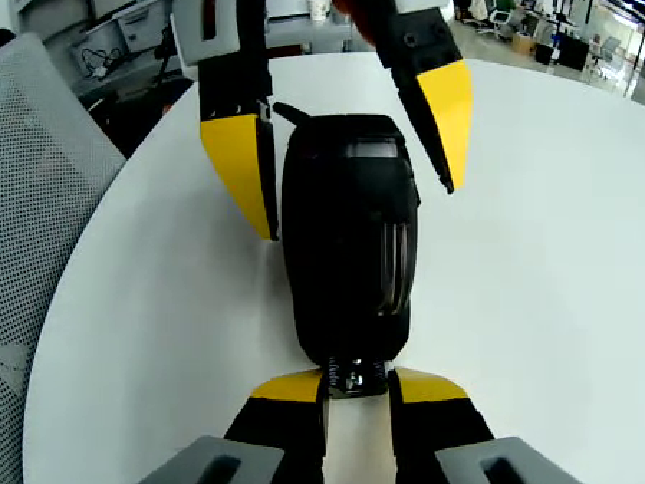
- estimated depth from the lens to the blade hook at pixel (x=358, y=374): 10.7 centimeters
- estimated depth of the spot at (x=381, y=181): 8.9 centimeters
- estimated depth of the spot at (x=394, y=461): 9.9 centimeters
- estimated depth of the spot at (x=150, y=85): 129.0 centimeters
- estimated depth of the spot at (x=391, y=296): 9.5 centimeters
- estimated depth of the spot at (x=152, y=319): 15.0 centimeters
